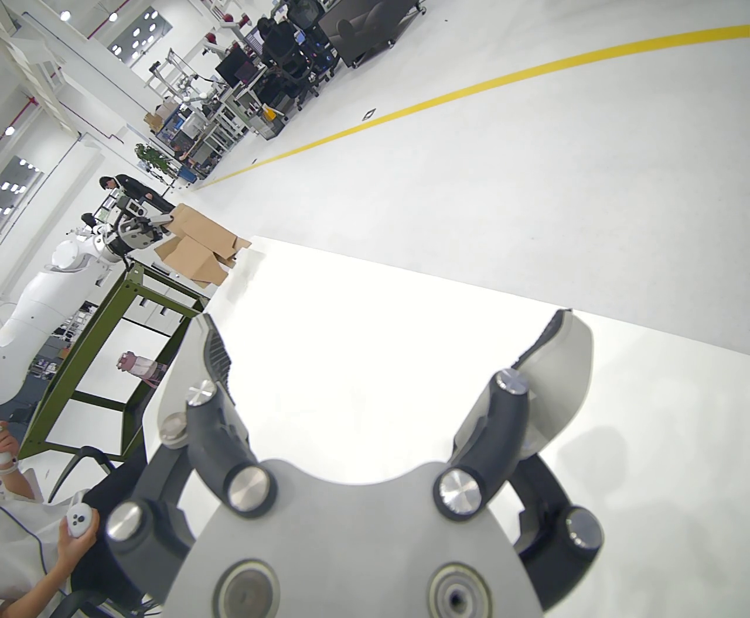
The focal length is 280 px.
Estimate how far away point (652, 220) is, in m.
0.750
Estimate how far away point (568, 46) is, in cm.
132.8
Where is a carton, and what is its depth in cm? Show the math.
Position in the image: (201, 245)
Edge pixels: (183, 275), (215, 221)
Size in the image = sqrt((215 - 183)**2 + (275 - 221)**2) = 63 px
Actual size ~ 14.9 cm
Depth = focal length * actual size / size in the image = 280 * 14.9 / 63 = 66.2 cm
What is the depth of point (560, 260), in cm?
86.7
